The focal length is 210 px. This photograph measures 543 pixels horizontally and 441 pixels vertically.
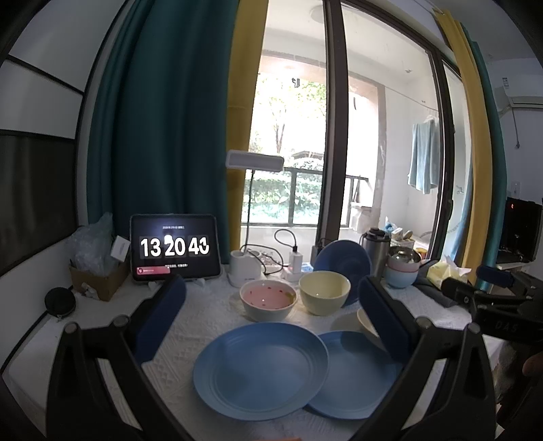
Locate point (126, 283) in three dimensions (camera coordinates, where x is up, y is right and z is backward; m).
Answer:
(-0.166, -0.369, -0.426)

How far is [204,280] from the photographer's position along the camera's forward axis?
0.53 metres

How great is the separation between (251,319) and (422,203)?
2.66 meters

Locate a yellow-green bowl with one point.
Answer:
(324,293)

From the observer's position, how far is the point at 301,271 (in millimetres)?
593

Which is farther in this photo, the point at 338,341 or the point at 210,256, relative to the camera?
the point at 210,256

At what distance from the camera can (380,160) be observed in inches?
86.82

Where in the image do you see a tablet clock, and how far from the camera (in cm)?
[175,248], 50.5 cm

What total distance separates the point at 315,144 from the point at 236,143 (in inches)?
70.53

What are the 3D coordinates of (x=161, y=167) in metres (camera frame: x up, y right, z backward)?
(0.143, -0.299, -0.507)

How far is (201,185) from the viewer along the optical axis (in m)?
0.54

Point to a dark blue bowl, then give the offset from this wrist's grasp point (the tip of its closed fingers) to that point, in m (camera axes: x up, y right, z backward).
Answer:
(343, 263), offset (-0.090, 0.206, -0.420)

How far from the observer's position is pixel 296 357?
27.5 cm

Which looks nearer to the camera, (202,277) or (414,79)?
(202,277)

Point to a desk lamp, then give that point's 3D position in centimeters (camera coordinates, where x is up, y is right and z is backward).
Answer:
[255,163], at (14.0, -3.7, -51.2)

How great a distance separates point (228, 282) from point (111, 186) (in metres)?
0.45

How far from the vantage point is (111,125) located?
0.42 m

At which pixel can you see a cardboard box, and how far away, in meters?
(98, 280), 0.322 meters

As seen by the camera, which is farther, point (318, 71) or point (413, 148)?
point (318, 71)

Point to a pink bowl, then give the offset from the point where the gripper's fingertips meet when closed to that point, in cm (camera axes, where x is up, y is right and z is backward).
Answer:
[268,300], offset (-15.1, -0.3, -31.7)

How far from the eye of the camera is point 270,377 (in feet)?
0.79

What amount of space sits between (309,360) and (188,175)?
0.52 metres

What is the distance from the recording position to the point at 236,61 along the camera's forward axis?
46.0 centimetres
